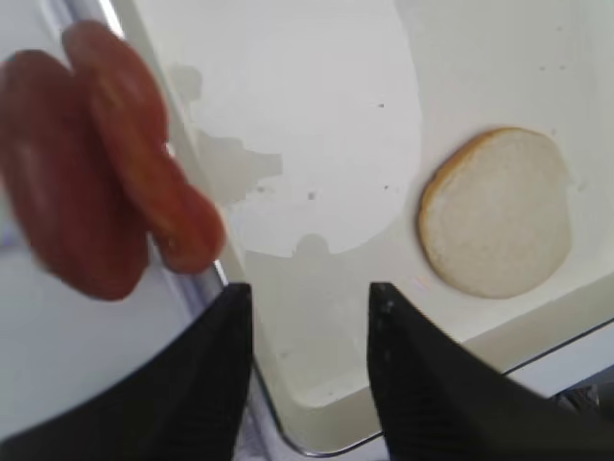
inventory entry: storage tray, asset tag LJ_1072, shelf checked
What distance separates pixel (543, 167) from the camera? (Unit: inches) A rough figure will do. Write numbers in words.
=> Ten inches
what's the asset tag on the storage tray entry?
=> LJ_1072
Work out whether the point @ (97, 173) or pixel (334, 416) is the more distant one.
=> Pixel (334, 416)
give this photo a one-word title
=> gripper
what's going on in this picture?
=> two dark gripper fingers are over a pale tray holding a flat, roundish white piece with a brown edge, with blurry rounded red objects at the left.
